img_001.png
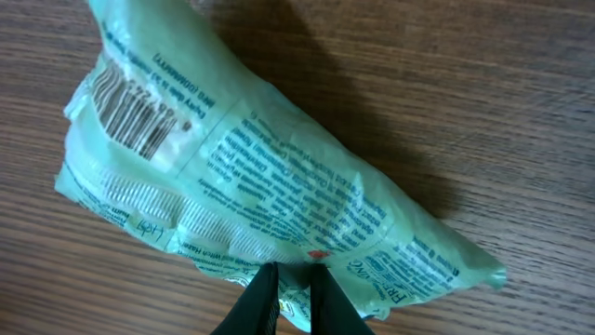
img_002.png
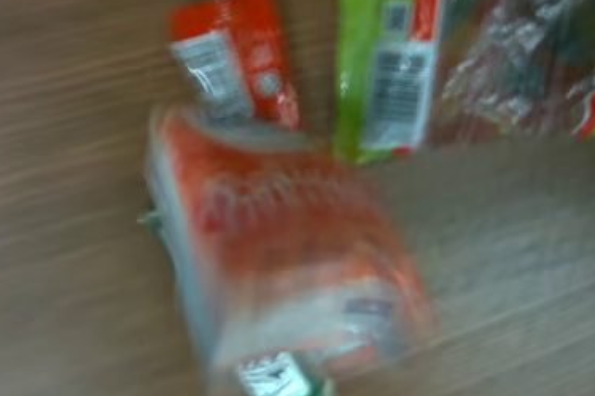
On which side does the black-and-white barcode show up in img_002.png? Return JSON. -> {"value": "left"}
